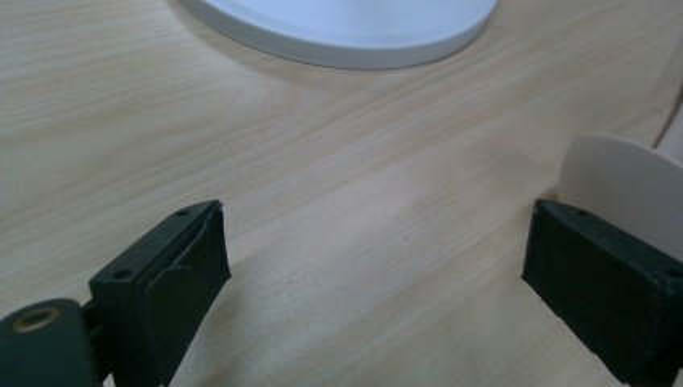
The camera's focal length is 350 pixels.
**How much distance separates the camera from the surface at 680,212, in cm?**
I'd estimate 7.6 cm.

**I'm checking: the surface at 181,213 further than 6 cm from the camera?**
yes

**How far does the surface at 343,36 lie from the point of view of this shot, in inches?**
Estimated at 6.5 in.

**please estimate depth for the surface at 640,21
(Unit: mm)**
It's about 236 mm away.

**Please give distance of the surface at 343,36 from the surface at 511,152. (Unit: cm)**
Roughly 9.5 cm in a straight line.

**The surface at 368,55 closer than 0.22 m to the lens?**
yes

